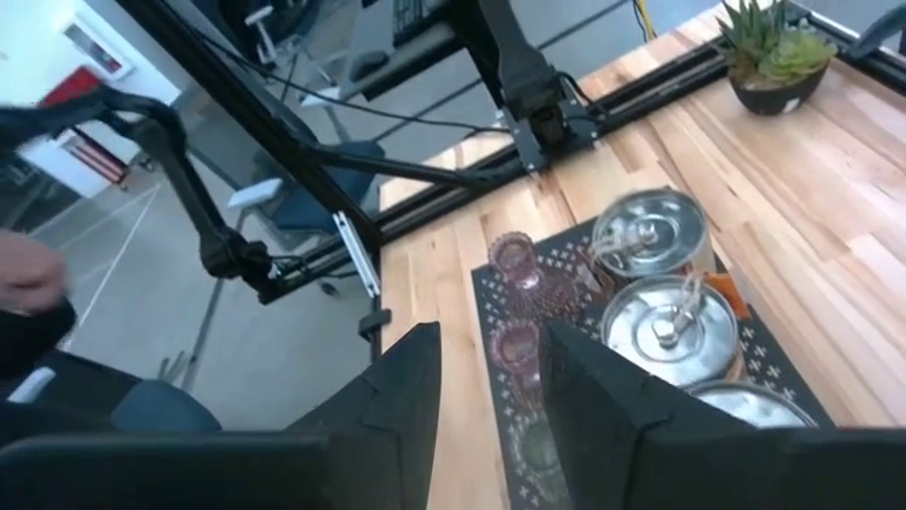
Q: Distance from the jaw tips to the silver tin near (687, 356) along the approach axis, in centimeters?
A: 13.0 cm
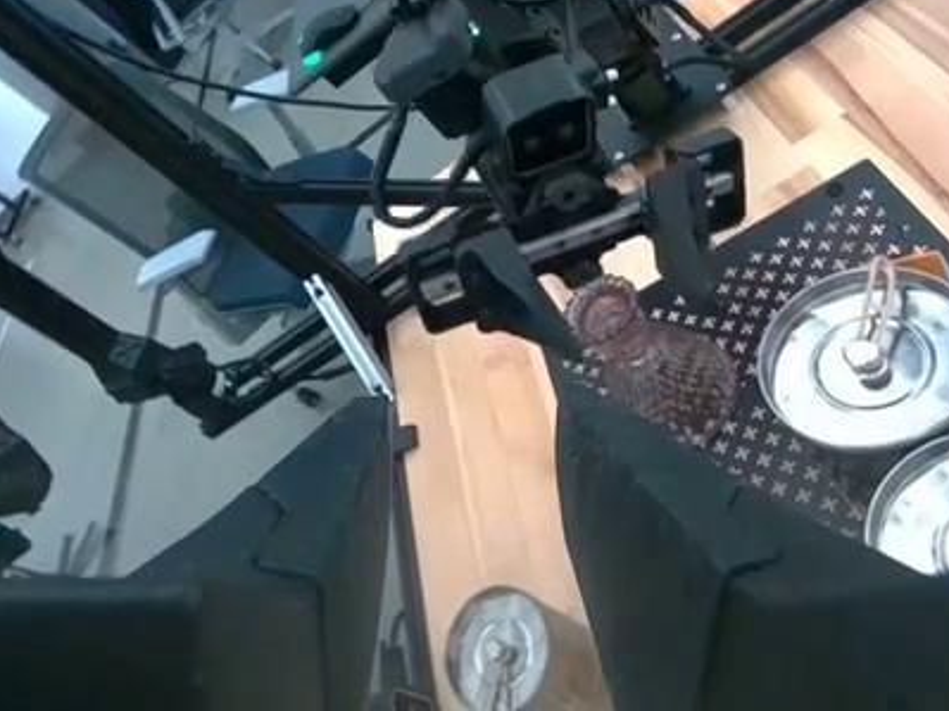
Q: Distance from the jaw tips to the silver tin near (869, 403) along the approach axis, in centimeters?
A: 14.7 cm
